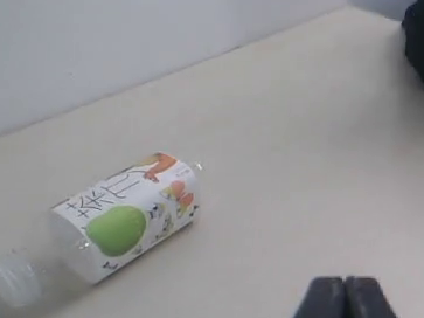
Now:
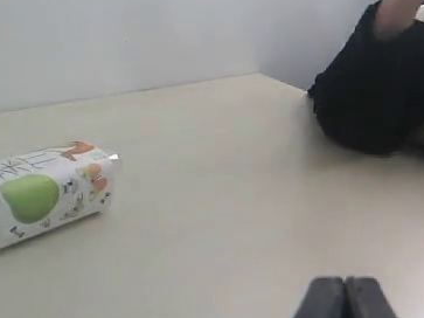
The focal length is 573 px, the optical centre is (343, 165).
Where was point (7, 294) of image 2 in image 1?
out of view
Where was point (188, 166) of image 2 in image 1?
[277, 148]
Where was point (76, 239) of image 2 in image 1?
[169, 258]
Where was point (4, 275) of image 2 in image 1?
[103, 311]
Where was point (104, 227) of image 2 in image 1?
[195, 241]
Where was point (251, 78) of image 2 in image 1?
[342, 14]
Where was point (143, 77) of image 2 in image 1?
[228, 37]
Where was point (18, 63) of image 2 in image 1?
[102, 51]
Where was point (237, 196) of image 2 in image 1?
[328, 184]
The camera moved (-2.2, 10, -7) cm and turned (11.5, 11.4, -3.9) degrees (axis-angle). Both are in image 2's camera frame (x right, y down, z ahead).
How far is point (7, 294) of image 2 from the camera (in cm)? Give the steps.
In image 1: out of view, so can't triangulate
Depth by eye ≈ 43.6 cm
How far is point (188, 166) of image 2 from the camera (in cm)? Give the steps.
In image 1: (277, 148)
Lens distortion: small
Without the rotation = (277, 148) rotated by (-11.5, -11.4, 3.9) degrees = (152, 257)
Shift in y = 257 - 166 = 91 px
Pixels from centre = 257 - 165 = 92 px
Depth = (focal length · move down - pixels from centre · move ahead) / shift = (573 · 10 - 92 · (-7)) / 91 = (5730 - (-644)) / 91 = 6374 / 91 = 70.0 cm
